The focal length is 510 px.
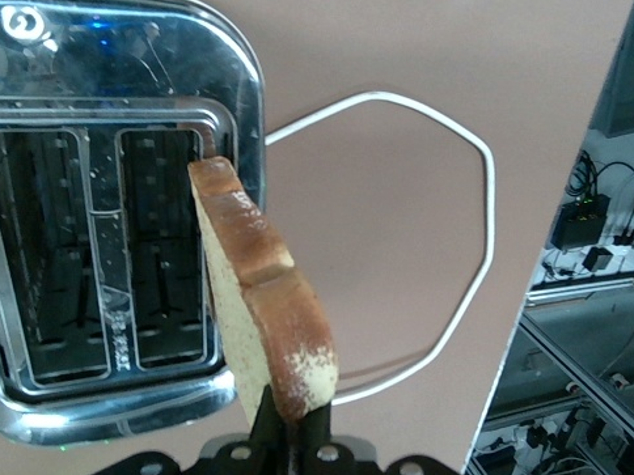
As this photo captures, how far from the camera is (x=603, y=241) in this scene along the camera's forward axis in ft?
5.556

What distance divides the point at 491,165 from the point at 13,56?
17.58 inches

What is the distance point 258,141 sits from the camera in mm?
247

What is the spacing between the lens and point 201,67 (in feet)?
0.725

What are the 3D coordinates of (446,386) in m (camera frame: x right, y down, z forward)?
(0.177, 0.204, 0.688)

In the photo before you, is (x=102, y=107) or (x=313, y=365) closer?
(x=313, y=365)

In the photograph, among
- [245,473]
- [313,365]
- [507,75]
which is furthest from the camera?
[507,75]

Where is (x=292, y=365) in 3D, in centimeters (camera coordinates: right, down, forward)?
(-0.6, 3.4, 13.3)

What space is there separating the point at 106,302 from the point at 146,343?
0.037 m

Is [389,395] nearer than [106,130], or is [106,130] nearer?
[106,130]

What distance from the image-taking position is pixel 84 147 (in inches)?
8.72

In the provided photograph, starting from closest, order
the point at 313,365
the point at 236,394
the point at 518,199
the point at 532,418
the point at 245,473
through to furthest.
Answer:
the point at 245,473
the point at 313,365
the point at 236,394
the point at 518,199
the point at 532,418

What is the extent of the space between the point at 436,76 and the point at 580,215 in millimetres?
1326

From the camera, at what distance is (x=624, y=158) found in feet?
5.057

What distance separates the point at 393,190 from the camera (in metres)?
0.506

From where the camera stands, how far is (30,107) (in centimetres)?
20.7

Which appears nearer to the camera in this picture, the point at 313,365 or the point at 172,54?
the point at 313,365

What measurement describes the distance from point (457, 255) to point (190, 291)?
374 millimetres

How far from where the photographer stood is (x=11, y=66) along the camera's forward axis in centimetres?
19.8

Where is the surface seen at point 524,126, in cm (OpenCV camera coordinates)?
(21.7, -11.6, 52.0)

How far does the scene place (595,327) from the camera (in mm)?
2104

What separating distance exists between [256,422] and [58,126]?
15.3cm

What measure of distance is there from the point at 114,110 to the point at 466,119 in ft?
1.206
